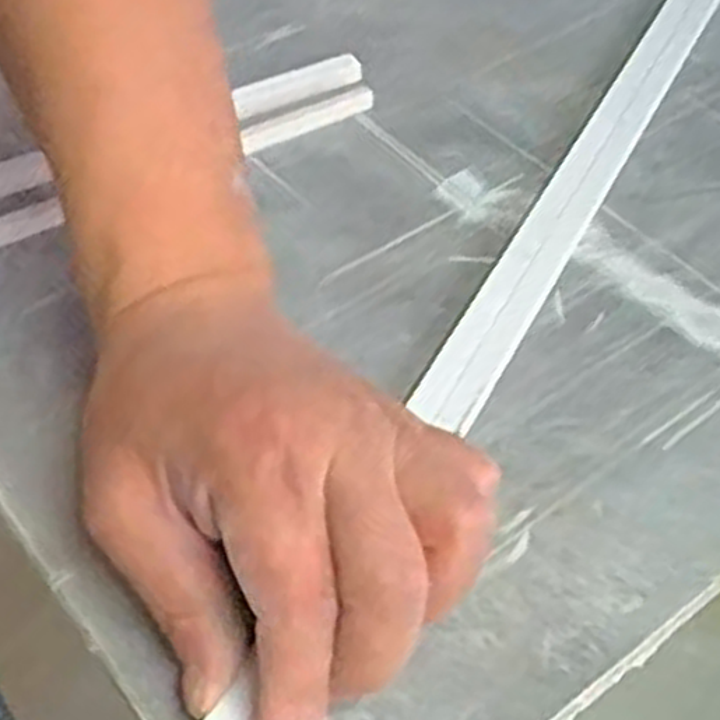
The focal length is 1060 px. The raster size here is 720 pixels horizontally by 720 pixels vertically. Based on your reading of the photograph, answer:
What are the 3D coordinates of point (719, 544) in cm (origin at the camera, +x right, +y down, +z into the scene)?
(11.3, 5.8, 32.2)

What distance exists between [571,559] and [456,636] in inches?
1.76

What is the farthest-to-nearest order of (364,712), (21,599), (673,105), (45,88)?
(21,599), (673,105), (45,88), (364,712)

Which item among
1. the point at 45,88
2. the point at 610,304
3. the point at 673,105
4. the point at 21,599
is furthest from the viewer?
the point at 21,599

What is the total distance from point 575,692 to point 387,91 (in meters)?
0.288

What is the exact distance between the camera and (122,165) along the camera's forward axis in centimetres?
31.1

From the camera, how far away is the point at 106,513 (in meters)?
0.291

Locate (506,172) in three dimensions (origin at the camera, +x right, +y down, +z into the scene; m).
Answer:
(0.062, -0.078, 0.445)

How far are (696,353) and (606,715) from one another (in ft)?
2.651

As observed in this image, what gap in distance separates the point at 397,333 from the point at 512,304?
0.045m

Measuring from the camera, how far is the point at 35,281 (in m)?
0.405

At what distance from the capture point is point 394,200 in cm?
43.4

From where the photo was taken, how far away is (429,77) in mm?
489

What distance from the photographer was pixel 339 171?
447mm

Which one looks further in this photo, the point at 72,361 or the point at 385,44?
the point at 385,44

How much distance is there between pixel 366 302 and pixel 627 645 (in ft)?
0.525

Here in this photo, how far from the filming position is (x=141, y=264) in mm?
311

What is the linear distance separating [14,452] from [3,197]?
12.4 cm

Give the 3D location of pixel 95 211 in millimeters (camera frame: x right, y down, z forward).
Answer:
(-76, -42, 315)

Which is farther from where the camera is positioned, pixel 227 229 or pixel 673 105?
pixel 673 105

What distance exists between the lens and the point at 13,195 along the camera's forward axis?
433 mm

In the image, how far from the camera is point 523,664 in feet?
0.976
